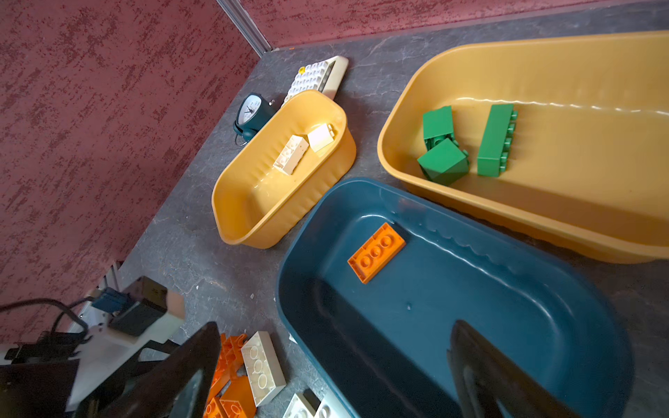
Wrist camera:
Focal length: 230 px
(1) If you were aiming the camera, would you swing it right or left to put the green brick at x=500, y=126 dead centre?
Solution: right
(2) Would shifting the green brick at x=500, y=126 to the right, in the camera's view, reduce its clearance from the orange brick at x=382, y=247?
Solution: no
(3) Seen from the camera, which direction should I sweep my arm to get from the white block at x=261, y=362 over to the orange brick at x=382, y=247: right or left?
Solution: right
